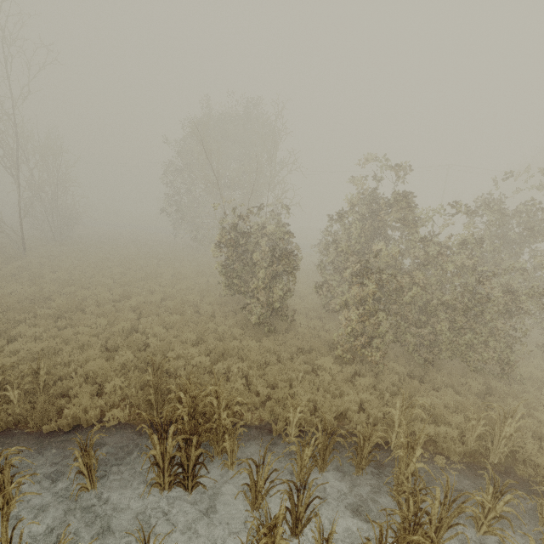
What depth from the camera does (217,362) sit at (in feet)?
30.3

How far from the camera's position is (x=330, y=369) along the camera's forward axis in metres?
8.51

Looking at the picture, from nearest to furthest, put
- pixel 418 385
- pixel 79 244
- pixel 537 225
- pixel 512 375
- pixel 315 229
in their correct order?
pixel 418 385, pixel 512 375, pixel 537 225, pixel 79 244, pixel 315 229

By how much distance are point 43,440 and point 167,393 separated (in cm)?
269

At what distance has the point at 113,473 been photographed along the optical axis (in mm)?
5465

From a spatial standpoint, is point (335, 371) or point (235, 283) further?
point (235, 283)

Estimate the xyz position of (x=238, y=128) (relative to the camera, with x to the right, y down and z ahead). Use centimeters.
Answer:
(-286, -1220, 2317)

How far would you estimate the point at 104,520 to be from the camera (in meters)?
4.75

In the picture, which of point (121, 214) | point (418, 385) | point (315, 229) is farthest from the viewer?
point (121, 214)

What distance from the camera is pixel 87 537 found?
14.8ft

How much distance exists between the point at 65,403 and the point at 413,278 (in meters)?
10.4

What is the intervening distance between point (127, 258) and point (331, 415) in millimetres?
19749

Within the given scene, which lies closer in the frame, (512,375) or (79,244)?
(512,375)

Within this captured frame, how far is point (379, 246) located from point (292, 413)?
5.69 meters

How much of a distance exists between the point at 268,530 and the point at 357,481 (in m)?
2.85

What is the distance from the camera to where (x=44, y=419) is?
6.29 meters

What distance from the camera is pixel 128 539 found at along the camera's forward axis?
4.53 meters

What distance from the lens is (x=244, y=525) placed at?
4816mm

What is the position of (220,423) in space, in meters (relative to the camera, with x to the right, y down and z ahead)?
(-1.05, 3.11, 5.57)

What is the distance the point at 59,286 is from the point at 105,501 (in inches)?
515

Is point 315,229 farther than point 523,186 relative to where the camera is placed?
Yes

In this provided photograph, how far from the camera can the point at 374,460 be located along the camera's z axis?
18.7ft

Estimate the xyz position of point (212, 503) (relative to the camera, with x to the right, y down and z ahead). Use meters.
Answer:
(-1.12, 4.35, 5.11)
